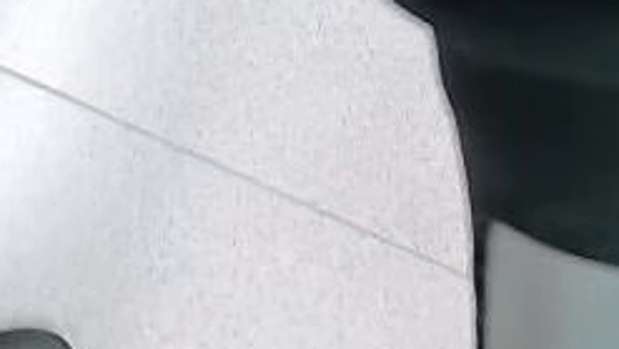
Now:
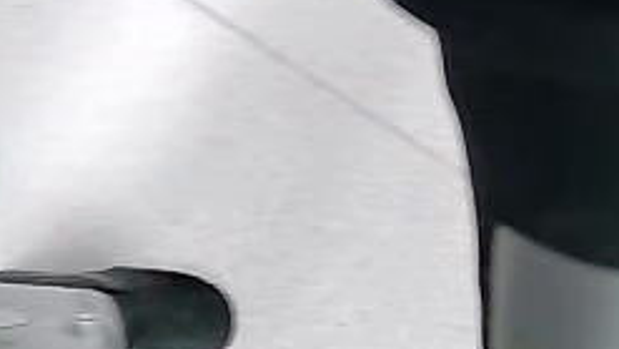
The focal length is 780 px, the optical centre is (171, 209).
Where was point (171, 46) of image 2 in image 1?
out of view
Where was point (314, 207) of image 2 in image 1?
[142, 255]
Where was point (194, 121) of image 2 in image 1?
[10, 191]
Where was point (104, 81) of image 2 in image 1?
out of view
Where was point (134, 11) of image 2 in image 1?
out of view
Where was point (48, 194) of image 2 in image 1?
out of view
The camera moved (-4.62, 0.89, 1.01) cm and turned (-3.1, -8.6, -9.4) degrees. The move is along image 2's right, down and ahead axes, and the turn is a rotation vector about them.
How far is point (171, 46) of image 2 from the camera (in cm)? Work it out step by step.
Match in image 1: out of view, so can't triangulate
Depth by eye ≈ 62.9 cm
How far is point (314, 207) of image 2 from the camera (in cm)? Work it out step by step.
Match in image 1: (142, 255)
Lens distortion: small
Corrected for the turn = (142, 255) rotated by (3.1, 8.6, 9.4) degrees = (255, 217)
Disparity in x = 255 - 314 = -59 px
Pixels from centre = 255 - 171 = 84 px
Depth = (focal length · move right - pixels from centre · move ahead) / disparity = (780 · (-4.62) - 84 · 1.01) / (-59) = (-3603.6 - 84.84) / (-59) = -3688.44 / (-59) = 62.5 cm
